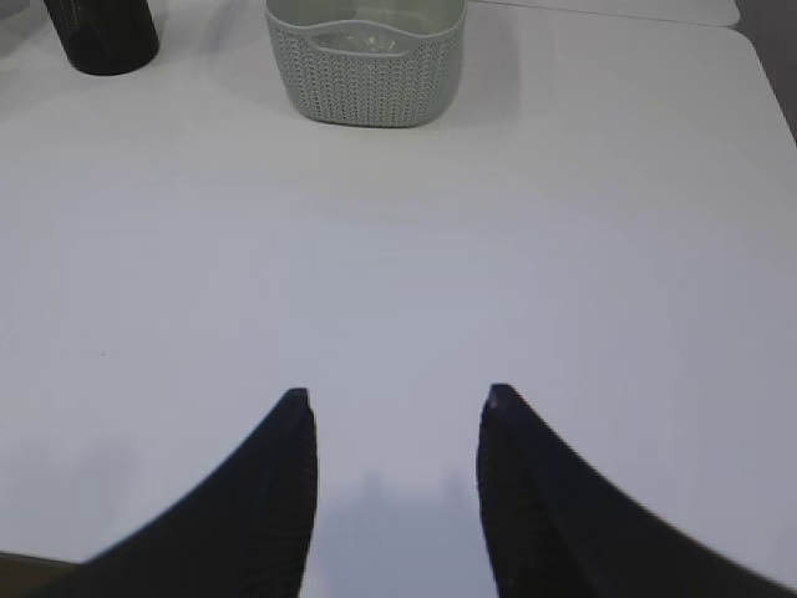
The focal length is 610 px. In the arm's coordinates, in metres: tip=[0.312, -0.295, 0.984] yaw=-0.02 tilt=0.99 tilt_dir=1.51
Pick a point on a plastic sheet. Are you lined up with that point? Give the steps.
Plastic sheet: pixel (363, 41)
Where the gripper would land if it went straight down: (359, 562)
Gap right in the picture ≈ -0.007 m
Gap up in the picture ≈ 0.337 m
Picture right, in the arm's axes = (cos(yaw), sin(yaw)) = (cos(-0.02), sin(-0.02)) = (1.000, -0.020)
Picture up, in the arm's axes = (-sin(yaw), cos(yaw)) = (0.020, 1.000)
Move = gap right · picture right + gap up · picture up = -0.007 · (1.000, -0.020) + 0.337 · (0.020, 1.000) = (0.000, 0.337) m
Target = tip + move = (0.312, -0.295) + (0.000, 0.337) = (0.312, 0.042) m
Distance to move = √(0.000² + 0.337²) = 0.337 m
Lined up (within 0.02 m)? 0.337 ≥ 0.02, so no
